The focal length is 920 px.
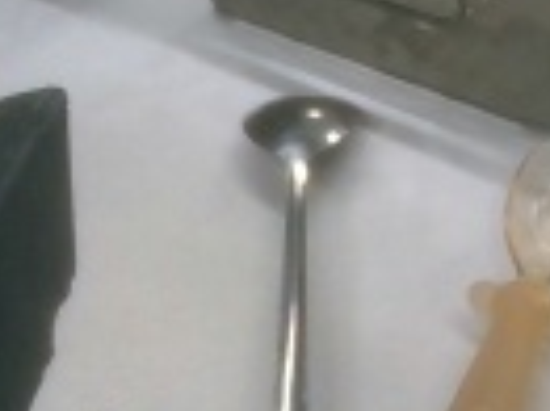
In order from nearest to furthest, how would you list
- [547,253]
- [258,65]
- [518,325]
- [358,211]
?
[518,325] < [547,253] < [358,211] < [258,65]

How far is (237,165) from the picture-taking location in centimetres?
29.0

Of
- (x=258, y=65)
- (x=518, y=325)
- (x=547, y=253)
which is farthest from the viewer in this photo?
(x=258, y=65)

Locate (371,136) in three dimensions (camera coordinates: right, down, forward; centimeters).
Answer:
(3.1, -2.2, 29.1)

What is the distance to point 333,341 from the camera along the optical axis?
239 millimetres

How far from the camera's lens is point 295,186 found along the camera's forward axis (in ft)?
0.881

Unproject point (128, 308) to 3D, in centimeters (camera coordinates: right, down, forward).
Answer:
(-4.0, 2.8, 25.6)

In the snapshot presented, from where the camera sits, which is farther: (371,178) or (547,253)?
(371,178)

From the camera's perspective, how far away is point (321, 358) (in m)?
0.237

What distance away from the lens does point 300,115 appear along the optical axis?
296mm

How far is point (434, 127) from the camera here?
28.9 centimetres

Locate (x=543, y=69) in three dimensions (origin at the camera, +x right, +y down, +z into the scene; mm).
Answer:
(77, -39, 261)

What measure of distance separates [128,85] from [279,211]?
0.088 meters

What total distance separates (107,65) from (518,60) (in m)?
0.154

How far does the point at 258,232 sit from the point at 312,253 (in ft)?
0.060

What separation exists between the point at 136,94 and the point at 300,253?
0.108 m

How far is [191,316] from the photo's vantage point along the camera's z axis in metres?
0.251

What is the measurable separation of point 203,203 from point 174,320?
0.044 metres

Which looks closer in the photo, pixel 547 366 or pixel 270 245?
pixel 547 366

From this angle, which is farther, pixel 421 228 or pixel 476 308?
pixel 421 228

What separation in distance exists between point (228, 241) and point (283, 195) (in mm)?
23

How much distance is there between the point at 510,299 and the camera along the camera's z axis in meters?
0.227

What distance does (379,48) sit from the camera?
0.300m
